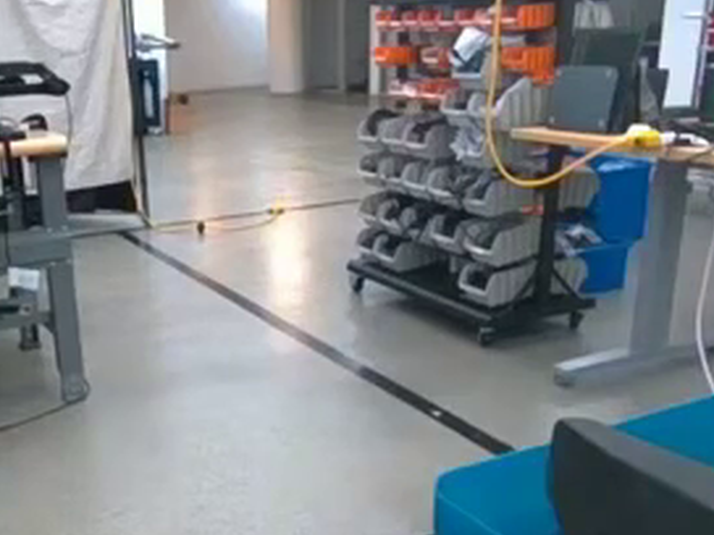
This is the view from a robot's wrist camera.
How far does the surface at (119, 6) sit from the surface at (227, 95) in meters? Answer in JSON.
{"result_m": 1.56}
How far does the surface at (116, 504) sit from the surface at (253, 247) in meters? Answer in JSON.
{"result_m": 2.48}
How far does the surface at (431, 378) sit from the surface at (539, 177) in meters? Answer in JSON.
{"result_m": 0.80}
the depth at the surface at (539, 177) in meters? Answer in JSON.
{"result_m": 3.12}
